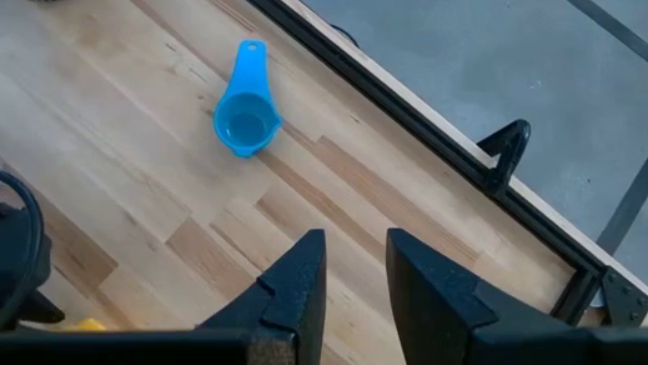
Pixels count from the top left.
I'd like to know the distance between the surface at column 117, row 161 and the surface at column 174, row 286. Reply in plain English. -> 14.9 cm or so.
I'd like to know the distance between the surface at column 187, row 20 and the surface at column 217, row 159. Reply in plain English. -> 17.6 cm or so.
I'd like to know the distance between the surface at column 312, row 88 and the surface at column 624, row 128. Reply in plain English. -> 153.9 cm or so.
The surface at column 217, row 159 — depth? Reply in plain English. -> It's 45.0 cm away.
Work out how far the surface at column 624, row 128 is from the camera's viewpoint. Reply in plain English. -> I'd say 150.5 cm.
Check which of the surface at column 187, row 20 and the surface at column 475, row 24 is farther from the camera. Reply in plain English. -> The surface at column 475, row 24 lies farther out.
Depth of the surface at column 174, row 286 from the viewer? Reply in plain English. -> 41.9 cm.
